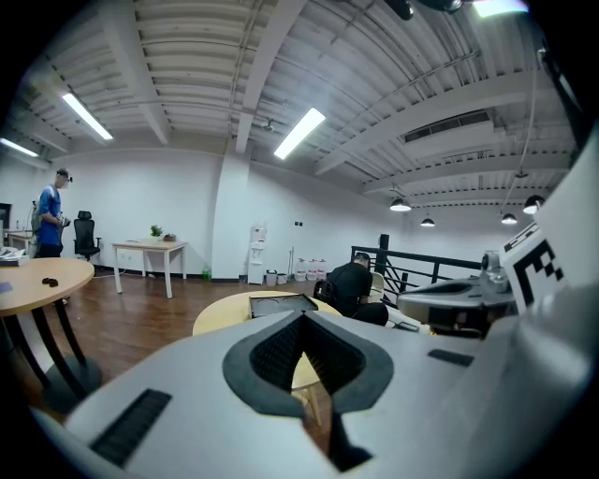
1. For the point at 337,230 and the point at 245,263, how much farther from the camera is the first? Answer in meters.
0.98
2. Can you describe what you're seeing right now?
I see a wide room with white walls, a dark wooden floor, a few tables and two people, with a grey gripper in front of me.
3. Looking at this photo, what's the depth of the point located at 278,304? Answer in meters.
0.52
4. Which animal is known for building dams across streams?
The beaver
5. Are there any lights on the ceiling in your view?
Yes, there are bright lights on the ceiling.
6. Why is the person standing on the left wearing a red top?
The top that person is wearing is actually blue, not red.
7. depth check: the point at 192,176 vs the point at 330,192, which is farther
point at 330,192
